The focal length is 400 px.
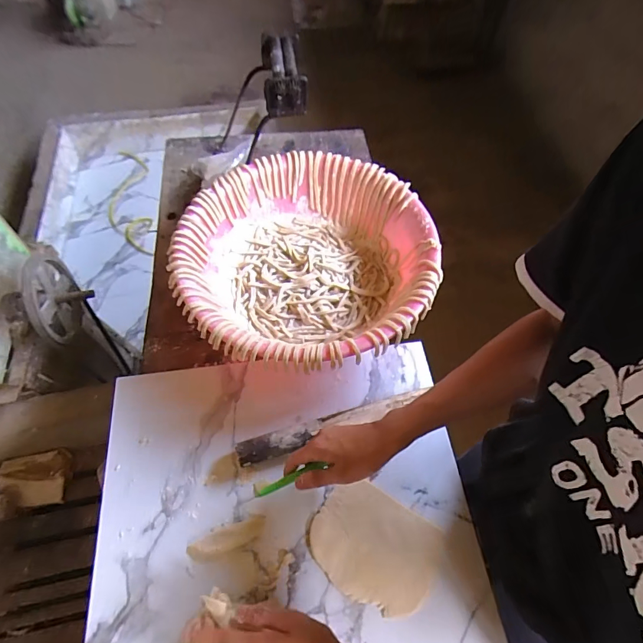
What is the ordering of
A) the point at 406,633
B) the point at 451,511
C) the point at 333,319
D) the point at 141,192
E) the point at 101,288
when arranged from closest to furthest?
1. the point at 406,633
2. the point at 451,511
3. the point at 333,319
4. the point at 101,288
5. the point at 141,192

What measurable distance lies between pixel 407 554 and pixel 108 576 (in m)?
0.378

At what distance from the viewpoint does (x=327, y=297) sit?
0.705 metres

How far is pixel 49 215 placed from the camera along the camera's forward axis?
1774 mm

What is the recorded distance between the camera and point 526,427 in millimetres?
503

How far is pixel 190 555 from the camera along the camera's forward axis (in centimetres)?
51.3

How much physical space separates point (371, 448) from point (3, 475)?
908mm

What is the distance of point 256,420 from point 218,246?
1.058 feet

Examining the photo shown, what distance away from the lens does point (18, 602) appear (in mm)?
812

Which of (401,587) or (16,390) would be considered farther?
(16,390)

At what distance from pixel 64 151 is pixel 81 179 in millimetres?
144

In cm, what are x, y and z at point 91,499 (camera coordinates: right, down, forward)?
(-51.8, 40.0, 90.2)

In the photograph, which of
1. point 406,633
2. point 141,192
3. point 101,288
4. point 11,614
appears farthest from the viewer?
point 141,192

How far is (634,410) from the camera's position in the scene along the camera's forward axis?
0.262 metres

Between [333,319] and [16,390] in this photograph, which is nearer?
[333,319]

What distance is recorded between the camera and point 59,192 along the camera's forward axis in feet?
6.224

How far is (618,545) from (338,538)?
32.7cm

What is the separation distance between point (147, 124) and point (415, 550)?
2.221 meters

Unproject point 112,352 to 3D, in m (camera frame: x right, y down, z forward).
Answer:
(-0.606, 0.090, 1.163)

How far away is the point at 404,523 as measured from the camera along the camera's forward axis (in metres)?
0.538

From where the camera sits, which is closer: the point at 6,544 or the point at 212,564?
the point at 212,564

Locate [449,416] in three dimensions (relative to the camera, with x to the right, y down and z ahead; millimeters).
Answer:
(146, 108, 459)

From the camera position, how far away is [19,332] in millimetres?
861
